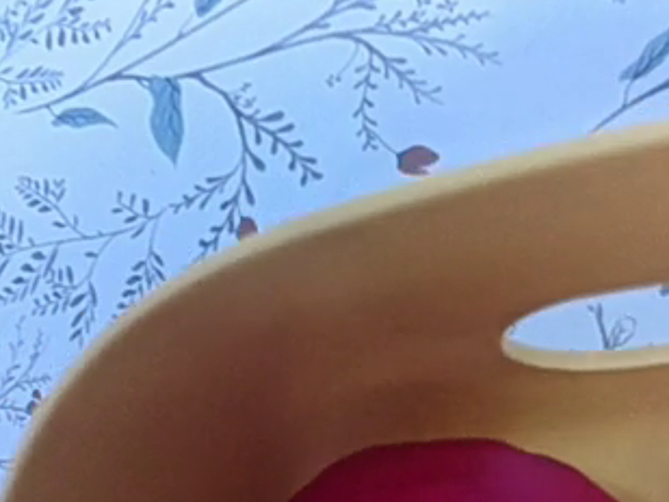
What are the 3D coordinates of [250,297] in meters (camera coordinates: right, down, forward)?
(-0.009, 0.005, 0.079)

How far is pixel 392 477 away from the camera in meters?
0.086

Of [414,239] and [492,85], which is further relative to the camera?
[492,85]

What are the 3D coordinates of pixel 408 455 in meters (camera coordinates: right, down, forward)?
(0.009, 0.026, 0.090)

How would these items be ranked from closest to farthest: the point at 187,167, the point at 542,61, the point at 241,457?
the point at 241,457 → the point at 542,61 → the point at 187,167

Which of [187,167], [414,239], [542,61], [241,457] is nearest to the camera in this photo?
[414,239]

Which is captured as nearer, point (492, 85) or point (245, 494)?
point (245, 494)

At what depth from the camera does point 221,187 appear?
0.764 feet

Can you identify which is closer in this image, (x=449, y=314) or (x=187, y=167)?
(x=449, y=314)

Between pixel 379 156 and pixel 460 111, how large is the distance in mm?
26

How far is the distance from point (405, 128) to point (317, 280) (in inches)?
5.26

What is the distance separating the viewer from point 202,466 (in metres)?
0.099

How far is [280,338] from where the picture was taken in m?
0.089

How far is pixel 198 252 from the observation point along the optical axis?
23.2cm

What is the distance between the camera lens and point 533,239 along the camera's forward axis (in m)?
0.070

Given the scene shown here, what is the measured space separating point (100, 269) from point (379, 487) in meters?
0.192

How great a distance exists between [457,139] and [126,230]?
120 millimetres

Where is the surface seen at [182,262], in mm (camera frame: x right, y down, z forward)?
(-48, 3, 234)

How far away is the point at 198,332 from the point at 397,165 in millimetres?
130

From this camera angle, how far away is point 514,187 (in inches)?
2.46

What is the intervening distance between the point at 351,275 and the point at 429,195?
0.054ft

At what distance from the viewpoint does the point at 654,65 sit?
174 millimetres

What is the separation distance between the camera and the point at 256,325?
0.084 metres
